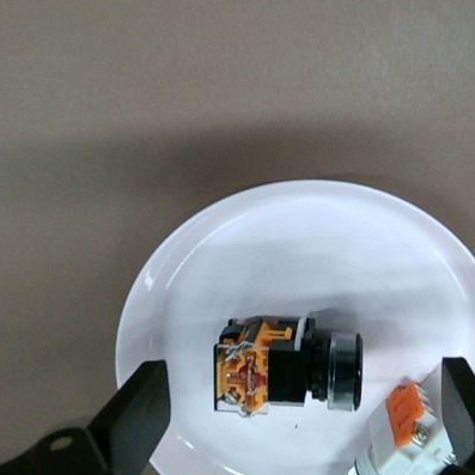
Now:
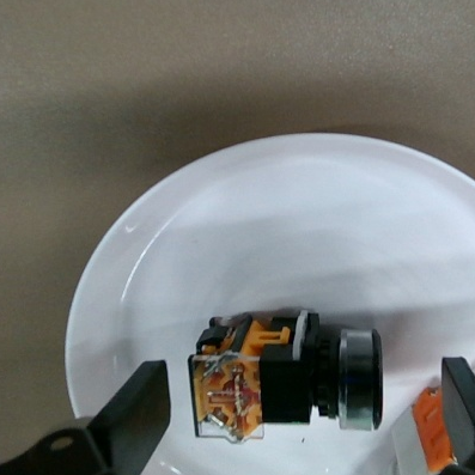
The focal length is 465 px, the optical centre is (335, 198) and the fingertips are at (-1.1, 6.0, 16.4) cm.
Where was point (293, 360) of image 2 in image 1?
[295, 350]
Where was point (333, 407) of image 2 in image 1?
[323, 391]
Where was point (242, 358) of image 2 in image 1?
[255, 347]
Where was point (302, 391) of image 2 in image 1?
[300, 376]
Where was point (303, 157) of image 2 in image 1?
[310, 197]
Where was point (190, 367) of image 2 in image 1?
[215, 353]
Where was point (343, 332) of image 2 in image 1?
[333, 334]
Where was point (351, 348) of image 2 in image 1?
[339, 347]
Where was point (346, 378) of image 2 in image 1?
[334, 369]
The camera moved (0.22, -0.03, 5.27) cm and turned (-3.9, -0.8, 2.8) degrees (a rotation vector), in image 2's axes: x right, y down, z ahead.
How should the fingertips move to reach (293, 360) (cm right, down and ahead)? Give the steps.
Same point in image 1: (295, 350)
Lens distortion: small
Corrected for the turn = (295, 350) rotated by (3.9, 0.8, -2.8) degrees = (309, 317)
Disparity in y = 317 − 360 = -43 px
Pixels from centre = 317 − 198 = 119 px
Depth = (focal length × move down − pixels from centre × move ahead) ÷ disparity = (465 × (-0.03) − 119 × 5.27) ÷ (-43) = (-13.95 − 627.13) ÷ (-43) = -641.08 ÷ (-43) = 14.9 cm
Right of the camera = (x − centre x) × depth ÷ focal length = (293 − 335) × 14.9 ÷ 465 = -1.3 cm
Down from the camera = (y − centre y) × depth ÷ focal length = (360 − 198) × 14.9 ÷ 465 = 5.2 cm
From the fingertips = (right, down, depth) − fingertips = (-1.3, 5.2, 14.9) − (-1.1, 6.0, 16.4) = (-0.2, -0.8, -1.5) cm
Between the fingers? yes
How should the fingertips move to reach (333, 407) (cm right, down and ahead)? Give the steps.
Same point in image 1: (323, 391)
Lens distortion: small
Corrected for the turn = (323, 391) rotated by (3.9, 0.8, -2.8) degrees = (338, 355)
Disparity in y = 355 − 407 = -52 px
Pixels from centre = 355 − 198 = 157 px
Depth = (focal length × move down − pixels from centre × move ahead) ÷ disparity = (465 × (-0.03) − 157 × 5.27) ÷ (-52) = (-13.95 − 827.39) ÷ (-52) = -841.34 ÷ (-52) = 16.2 cm
Right of the camera = (x − centre x) × depth ÷ focal length = (333 − 335) × 16.2 ÷ 465 = -0.1 cm
Down from the camera = (y − centre y) × depth ÷ focal length = (407 − 198) × 16.2 ÷ 465 = 7.3 cm
From the fingertips = (right, down, depth) − fingertips = (-0.1, 7.3, 16.2) − (-1.1, 6.0, 16.4) = (1.0, 1.3, -0.2) cm
Between the fingers? maybe
